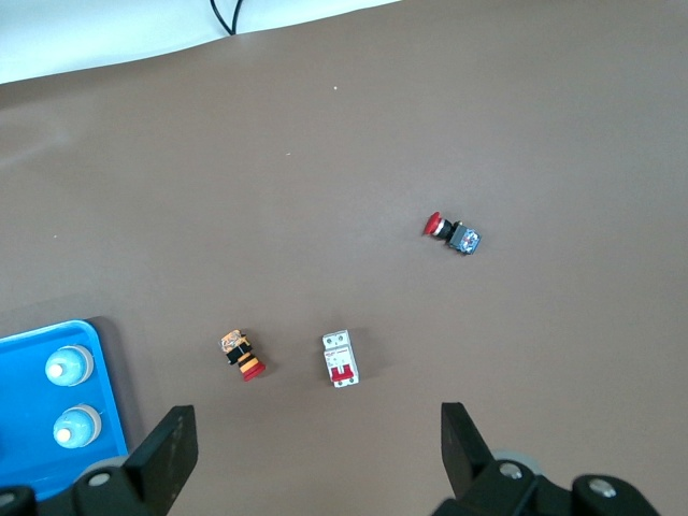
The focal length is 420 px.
What's the camera's distance to point (77, 244)? Use millimeters.
673 millimeters
In this picture, how far from the camera is point (324, 287)? Use millimeters.
655 millimeters
What's the camera depth reading for point (522, 312)? Use millimeters.
640 millimeters
1100 millimeters — is point (588, 254) closer than that to the camera? Answer yes or no.
Yes
Depth of point (353, 435) from the viewer? Use millimeters.
654 millimeters
Not the pixel distance, the real one: how far is point (228, 185) from point (400, 243)? Use millimeters.
288 millimeters
How far away does point (400, 243) sit from the point where this was shot? Use millimeters.
650 millimeters
What is the Euclidean distance between point (324, 287) and point (353, 435)? Use millimeters.
238 millimeters
